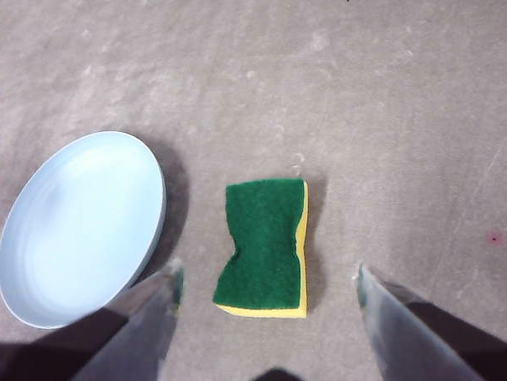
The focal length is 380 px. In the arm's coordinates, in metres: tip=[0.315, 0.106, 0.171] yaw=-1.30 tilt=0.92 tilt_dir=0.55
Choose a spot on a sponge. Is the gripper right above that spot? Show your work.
Sponge: at (261, 282)
Spot straight below the gripper: (344, 341)
Offset right in the image ~ -0.048 m
Offset up in the image ~ 0.035 m
Image right, in the arm's axes = (cos(yaw), sin(yaw)) = (cos(-1.30), sin(-1.30)) = (0.267, -0.964)
Image up, in the arm's axes = (-sin(yaw), cos(yaw)) = (0.964, 0.267)
Move = offset right * image right + offset up * image up = -0.048 * (0.267, -0.964) + 0.035 * (0.964, 0.267) = (0.021, 0.056) m
Target = tip + move = (0.315, 0.106) + (0.021, 0.056) = (0.336, 0.162) m
Length of the move = sqrt(0.021**2 + 0.056**2) = 0.060 m
Lined up (within 0.02 m)? 0.060 >= 0.02, so no
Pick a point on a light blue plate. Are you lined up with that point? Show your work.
Light blue plate: at (82, 229)
Spot straight below the gripper: (344, 341)
Offset right in the image ~ -0.261 m
Offset up in the image ~ 0.119 m
Image right, in the arm's axes = (cos(yaw), sin(yaw)) = (cos(-1.30), sin(-1.30)) = (0.267, -0.964)
Image up, in the arm's axes = (-sin(yaw), cos(yaw)) = (0.964, 0.267)
Move = offset right * image right + offset up * image up = -0.261 * (0.267, -0.964) + 0.119 * (0.964, 0.267) = (0.045, 0.283) m
Target = tip + move = (0.315, 0.106) + (0.045, 0.283) = (0.360, 0.389) m
Length of the move = sqrt(0.045**2 + 0.283**2) = 0.287 m
Lined up (within 0.02 m)? 0.287 >= 0.02, so no
